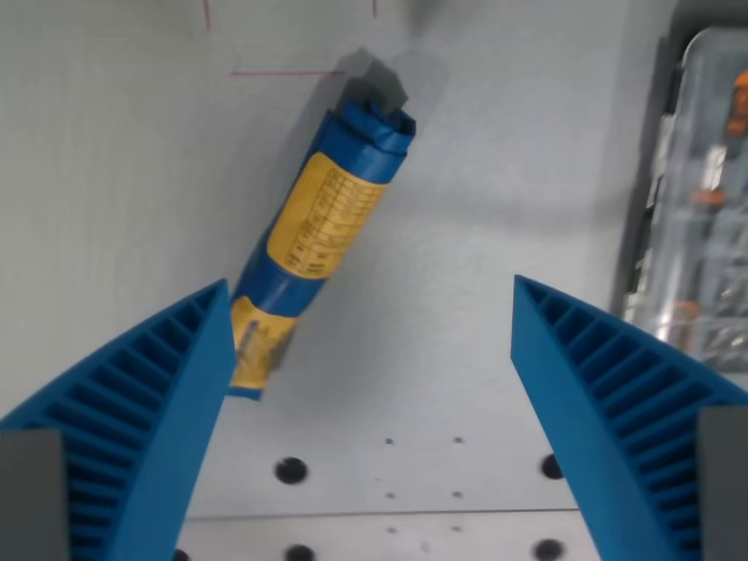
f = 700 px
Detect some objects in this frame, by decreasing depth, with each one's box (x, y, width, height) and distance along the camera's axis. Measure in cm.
1. clear plastic case: [630, 28, 118, 346], 31.7 cm
2. blue and yellow roll: [229, 99, 186, 300], 26.6 cm

